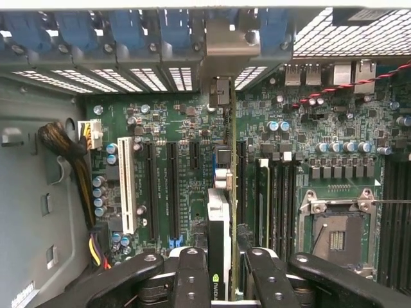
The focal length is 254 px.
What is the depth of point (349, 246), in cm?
24.6
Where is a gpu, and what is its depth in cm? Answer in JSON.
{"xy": [219, 222], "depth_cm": 12.3}
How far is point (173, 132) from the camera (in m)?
0.230
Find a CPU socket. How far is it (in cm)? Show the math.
Pixel: (336, 234)
Edges: (298, 228), (374, 233)
Span in the image = √((374 − 298)² + (233 − 228)²) = 76 px
True span ≈ 7.6 cm
Distance from the camera = focal length × true span / span in the image = 254 × 7.6 / 76 = 25.4 cm
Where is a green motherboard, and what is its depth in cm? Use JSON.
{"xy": [161, 121], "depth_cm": 22.8}
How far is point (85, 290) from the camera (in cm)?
7.9
